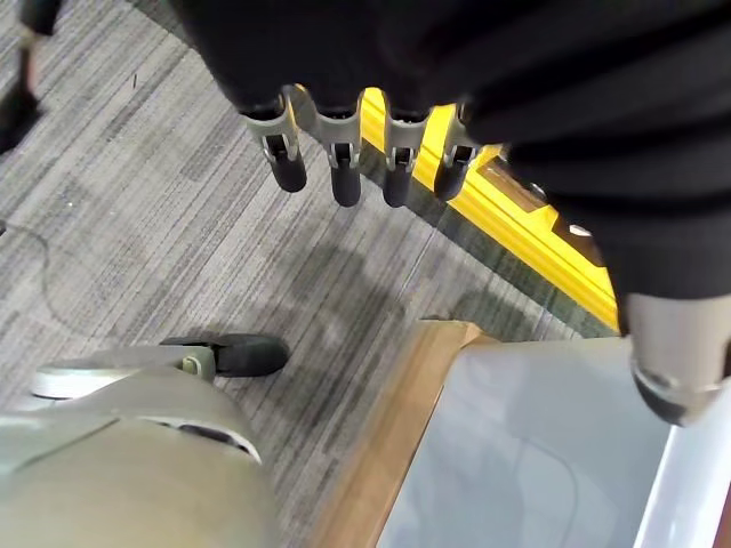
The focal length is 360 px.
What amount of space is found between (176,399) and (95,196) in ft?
1.612

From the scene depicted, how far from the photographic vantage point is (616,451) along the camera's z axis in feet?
0.818

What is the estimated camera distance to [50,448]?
143 millimetres

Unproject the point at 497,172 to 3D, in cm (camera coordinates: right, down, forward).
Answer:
(16.3, -16.0, 46.9)

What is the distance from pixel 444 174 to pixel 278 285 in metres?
0.481

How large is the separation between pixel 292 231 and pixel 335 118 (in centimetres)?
52.4

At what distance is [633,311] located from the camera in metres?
0.079

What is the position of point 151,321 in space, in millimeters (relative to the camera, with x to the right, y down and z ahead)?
(-344, 41, 557)

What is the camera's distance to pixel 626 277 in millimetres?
69

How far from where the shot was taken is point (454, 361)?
0.491 meters

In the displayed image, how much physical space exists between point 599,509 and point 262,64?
31.1cm

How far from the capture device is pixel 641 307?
0.075 meters

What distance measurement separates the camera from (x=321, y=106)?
9.7 cm

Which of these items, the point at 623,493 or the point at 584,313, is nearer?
the point at 623,493

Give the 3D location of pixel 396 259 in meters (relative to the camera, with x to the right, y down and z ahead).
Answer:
(0.045, -0.066, 0.666)

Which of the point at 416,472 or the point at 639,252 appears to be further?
the point at 416,472

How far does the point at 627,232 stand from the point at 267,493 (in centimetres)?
23.2

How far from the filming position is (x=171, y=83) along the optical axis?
0.585m

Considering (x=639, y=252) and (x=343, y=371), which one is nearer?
(x=639, y=252)

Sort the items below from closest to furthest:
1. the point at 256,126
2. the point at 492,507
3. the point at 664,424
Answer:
the point at 256,126 → the point at 664,424 → the point at 492,507

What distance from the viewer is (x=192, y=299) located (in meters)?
0.573

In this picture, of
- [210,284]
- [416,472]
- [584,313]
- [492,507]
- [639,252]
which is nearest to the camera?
[639,252]

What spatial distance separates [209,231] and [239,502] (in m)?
0.501
